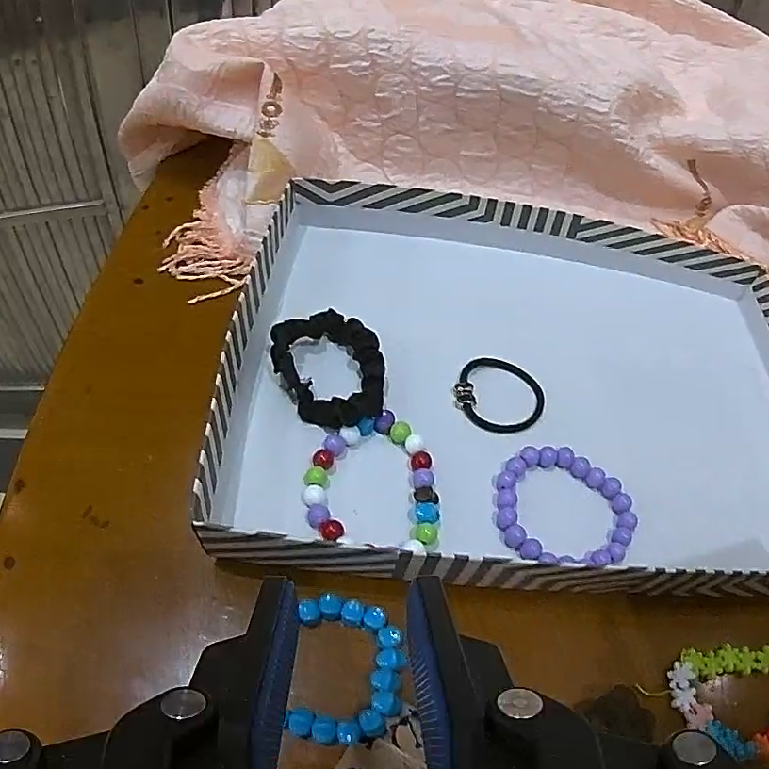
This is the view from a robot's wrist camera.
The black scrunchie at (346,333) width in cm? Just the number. 5.1
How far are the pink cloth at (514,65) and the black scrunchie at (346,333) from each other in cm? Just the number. 22.3
